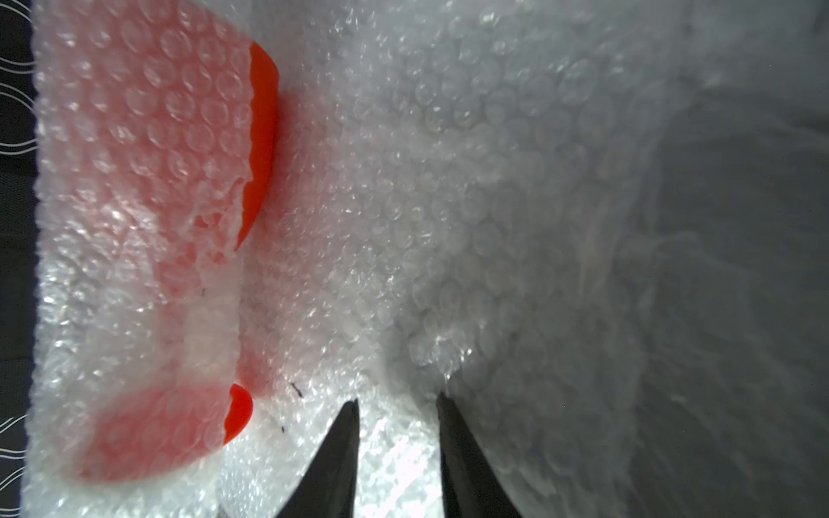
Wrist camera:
1. Vertically, in the gripper's view, how far is the bubble wrap sheet at pixel [473, 119] from the jaws' center line?
A. 8.2cm down
B. 8.2cm up
B.
2. find the forward offset of the bubble wrap sheet at pixel [473, 119] from the fingertips along the gripper's pointing direction
A. 5.6cm
B. 3.9cm
B.
3. How far must the arm move sideways so the gripper is aligned with the bubble wrap sheet at pixel [473, 119]?
A. 2.1cm right
B. 2.1cm left
A.
